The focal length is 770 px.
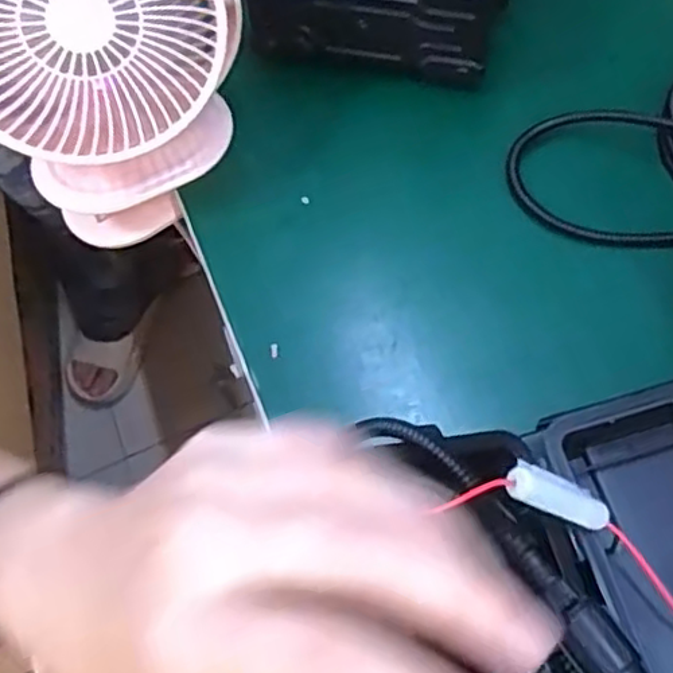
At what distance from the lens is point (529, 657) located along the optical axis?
0.628 feet

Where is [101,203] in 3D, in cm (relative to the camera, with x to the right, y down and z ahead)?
(-14.6, -8.5, 48.3)

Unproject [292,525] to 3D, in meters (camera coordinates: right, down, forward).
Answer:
(-0.010, 0.046, 0.203)

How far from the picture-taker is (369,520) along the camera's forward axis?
0.655 feet

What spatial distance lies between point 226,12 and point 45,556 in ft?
0.983

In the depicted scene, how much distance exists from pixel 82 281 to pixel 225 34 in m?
0.751

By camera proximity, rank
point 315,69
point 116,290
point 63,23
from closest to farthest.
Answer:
point 63,23, point 315,69, point 116,290

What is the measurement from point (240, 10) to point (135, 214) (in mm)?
155

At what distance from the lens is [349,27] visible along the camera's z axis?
1.552ft

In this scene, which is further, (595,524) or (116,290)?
(116,290)

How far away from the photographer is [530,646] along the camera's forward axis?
7.55 inches

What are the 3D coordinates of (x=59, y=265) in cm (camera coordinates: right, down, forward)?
(-38.2, -10.4, 109.3)

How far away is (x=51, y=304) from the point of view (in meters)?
1.129

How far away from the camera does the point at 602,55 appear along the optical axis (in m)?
0.517

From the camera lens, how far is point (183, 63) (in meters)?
0.412

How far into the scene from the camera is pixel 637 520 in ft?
1.180

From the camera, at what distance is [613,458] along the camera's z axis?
1.206 feet

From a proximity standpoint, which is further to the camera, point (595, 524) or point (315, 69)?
point (315, 69)

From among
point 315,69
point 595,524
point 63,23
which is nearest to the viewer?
point 595,524

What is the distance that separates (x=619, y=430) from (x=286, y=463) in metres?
0.213

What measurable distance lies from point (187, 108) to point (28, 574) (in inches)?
10.10

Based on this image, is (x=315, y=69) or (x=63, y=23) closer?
(x=63, y=23)

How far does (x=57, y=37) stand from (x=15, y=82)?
3.3 cm
